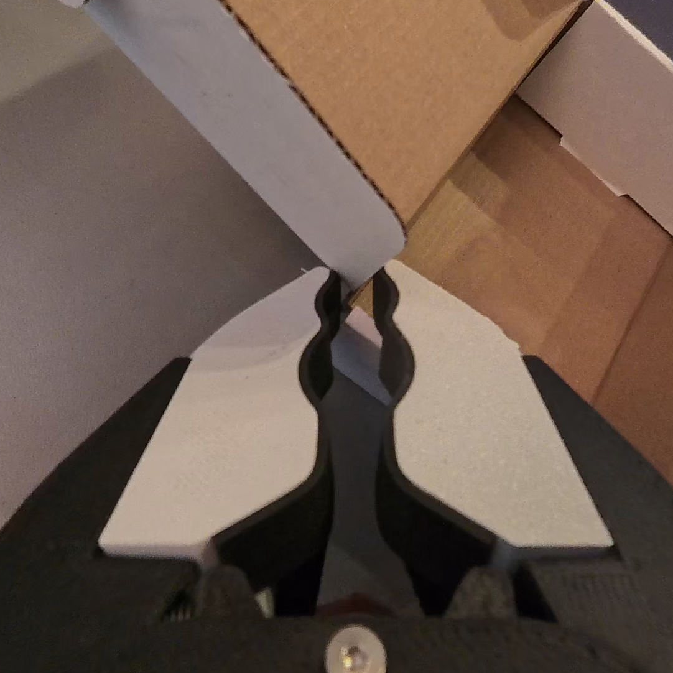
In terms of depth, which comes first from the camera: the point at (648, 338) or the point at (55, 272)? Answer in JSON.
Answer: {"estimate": "point at (55, 272)"}
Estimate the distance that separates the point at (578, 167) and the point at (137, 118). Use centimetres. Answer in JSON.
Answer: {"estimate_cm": 18.8}
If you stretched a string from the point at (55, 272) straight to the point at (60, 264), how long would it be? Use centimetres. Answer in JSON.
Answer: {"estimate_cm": 0.3}
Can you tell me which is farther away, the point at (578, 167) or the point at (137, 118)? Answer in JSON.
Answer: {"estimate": "point at (578, 167)"}
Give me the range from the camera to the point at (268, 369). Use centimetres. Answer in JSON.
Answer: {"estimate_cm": 9.2}
